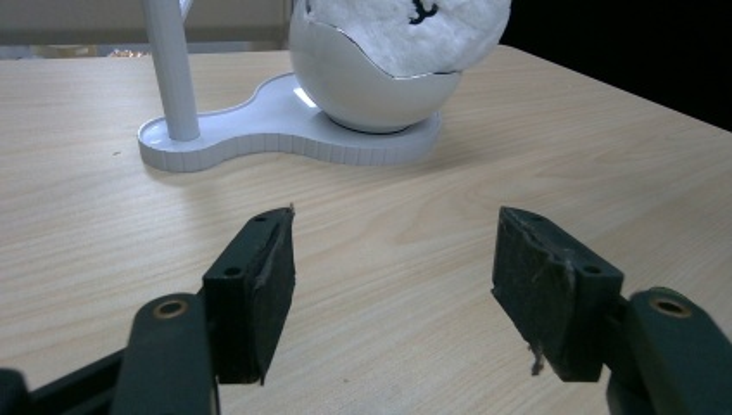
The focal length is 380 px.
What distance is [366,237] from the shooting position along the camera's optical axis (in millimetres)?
219

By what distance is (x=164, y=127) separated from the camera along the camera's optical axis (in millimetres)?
260

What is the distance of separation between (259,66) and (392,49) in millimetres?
220

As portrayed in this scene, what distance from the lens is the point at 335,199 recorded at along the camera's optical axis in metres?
0.24

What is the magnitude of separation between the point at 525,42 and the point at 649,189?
1074 mm

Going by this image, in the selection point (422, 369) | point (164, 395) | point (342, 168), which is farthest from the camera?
point (342, 168)

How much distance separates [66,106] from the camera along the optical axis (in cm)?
28.9

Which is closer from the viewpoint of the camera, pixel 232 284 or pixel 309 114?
pixel 232 284

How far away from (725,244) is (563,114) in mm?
220

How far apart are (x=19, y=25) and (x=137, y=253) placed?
1451 millimetres

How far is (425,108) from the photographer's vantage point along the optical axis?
0.27 meters

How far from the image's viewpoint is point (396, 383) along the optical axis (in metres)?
0.15

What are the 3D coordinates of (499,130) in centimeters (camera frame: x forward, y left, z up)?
(37.3, -13.3, 7.7)

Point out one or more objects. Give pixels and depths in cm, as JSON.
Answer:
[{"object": "round white bowl", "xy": [372, 87], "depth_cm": 24.7}]

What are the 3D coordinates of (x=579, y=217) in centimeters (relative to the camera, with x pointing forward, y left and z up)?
(27.0, -15.4, -0.7)

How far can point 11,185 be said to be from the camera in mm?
209

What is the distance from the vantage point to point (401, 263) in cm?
20.6

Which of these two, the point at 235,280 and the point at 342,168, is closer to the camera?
the point at 235,280
